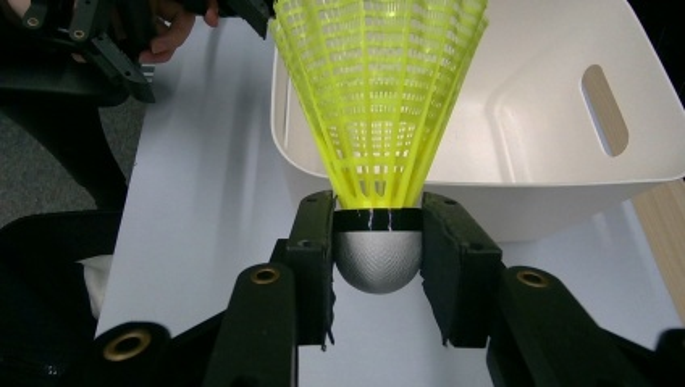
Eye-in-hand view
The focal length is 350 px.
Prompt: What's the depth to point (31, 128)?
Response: About 375 mm.

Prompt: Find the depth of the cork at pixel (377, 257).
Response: It's roughly 88 mm from the lens.

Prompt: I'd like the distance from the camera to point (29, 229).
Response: About 487 mm.

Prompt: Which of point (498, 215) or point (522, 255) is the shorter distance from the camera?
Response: Closer: point (498, 215)

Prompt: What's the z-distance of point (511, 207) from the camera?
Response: I'd estimate 228 mm.

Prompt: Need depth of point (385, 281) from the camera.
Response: Roughly 89 mm.

